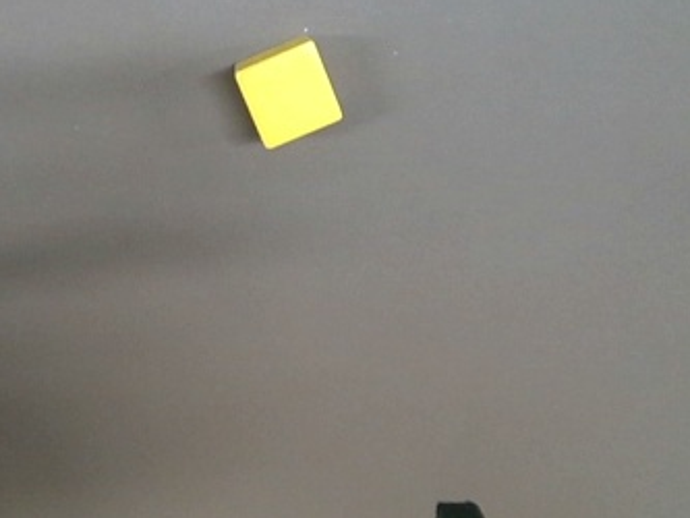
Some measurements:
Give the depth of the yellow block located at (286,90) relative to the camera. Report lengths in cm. Maybe 46.7 centimetres.
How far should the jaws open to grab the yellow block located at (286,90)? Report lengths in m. roughly 0.048 metres
